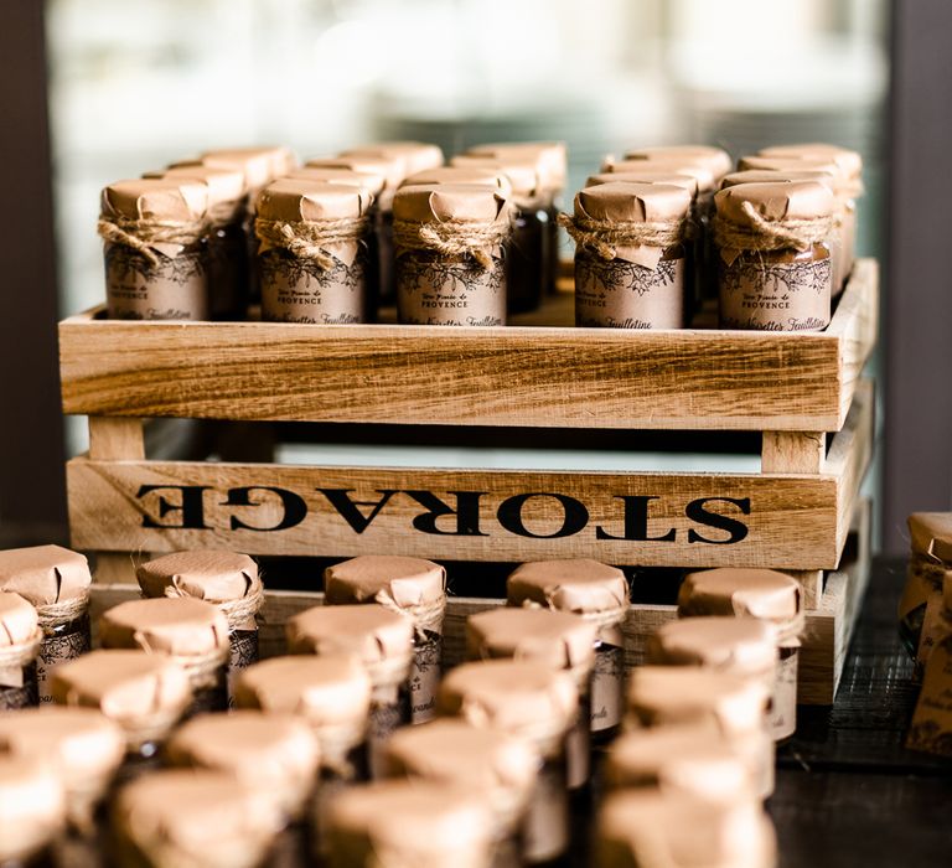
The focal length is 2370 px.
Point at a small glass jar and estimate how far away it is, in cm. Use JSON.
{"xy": [531, 719], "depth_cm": 79.6}
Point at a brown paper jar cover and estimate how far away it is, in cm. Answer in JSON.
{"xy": [467, 763], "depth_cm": 75.3}
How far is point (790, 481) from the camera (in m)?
0.97
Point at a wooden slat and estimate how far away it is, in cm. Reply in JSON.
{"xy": [469, 376], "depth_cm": 98.6}
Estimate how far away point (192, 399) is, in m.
1.01
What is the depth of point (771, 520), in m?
0.98
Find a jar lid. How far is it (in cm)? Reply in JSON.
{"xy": [196, 820], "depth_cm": 72.7}
